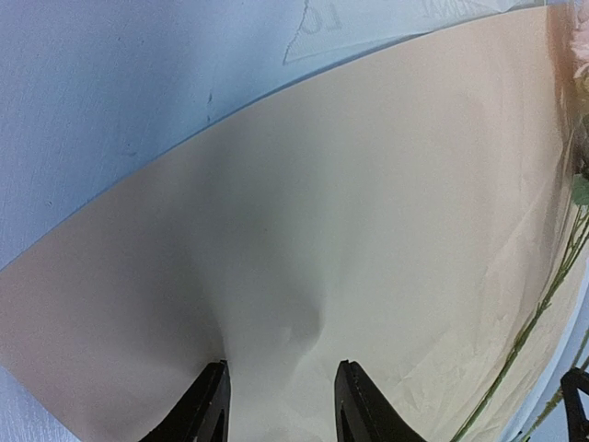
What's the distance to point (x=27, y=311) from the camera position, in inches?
Approximately 2.6 inches
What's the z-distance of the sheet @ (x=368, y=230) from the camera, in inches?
Approximately 4.3 inches
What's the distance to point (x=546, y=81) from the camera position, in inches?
Approximately 6.7 inches
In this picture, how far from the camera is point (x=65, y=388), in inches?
Approximately 2.8 inches
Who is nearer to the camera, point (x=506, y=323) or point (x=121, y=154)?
Point (x=121, y=154)
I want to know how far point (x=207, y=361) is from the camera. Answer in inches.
Approximately 3.6 inches
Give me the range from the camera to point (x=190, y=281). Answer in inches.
Approximately 3.3 inches
